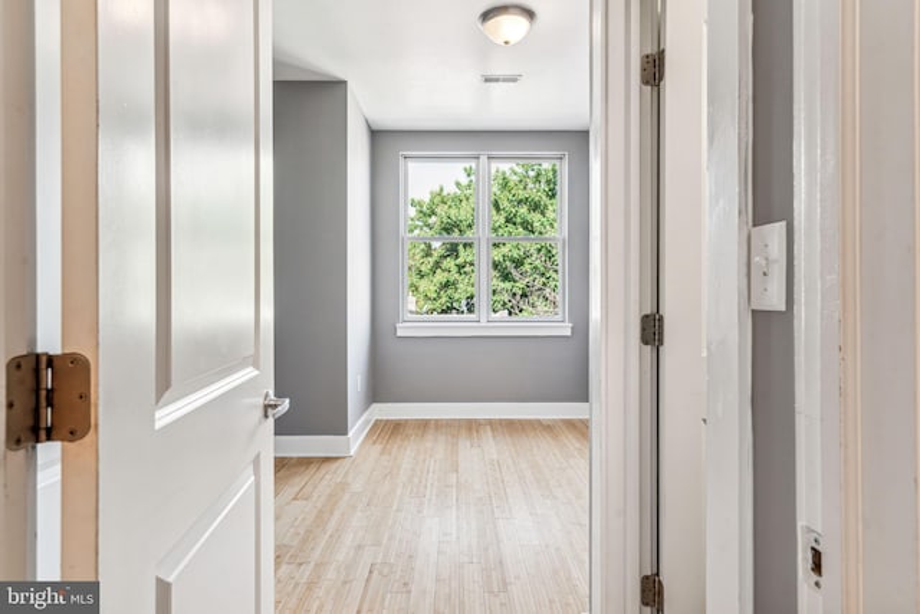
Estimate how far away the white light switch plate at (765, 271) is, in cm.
68.8
